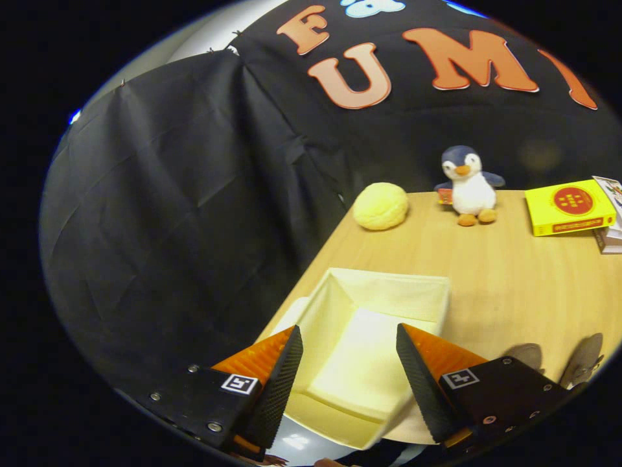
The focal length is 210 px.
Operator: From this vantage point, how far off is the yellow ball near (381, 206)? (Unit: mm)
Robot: 552
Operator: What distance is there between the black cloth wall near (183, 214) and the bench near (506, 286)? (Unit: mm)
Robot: 1014
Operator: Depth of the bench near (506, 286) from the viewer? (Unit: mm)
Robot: 264
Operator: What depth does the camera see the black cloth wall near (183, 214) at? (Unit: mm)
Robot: 729
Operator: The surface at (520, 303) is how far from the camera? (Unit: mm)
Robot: 218
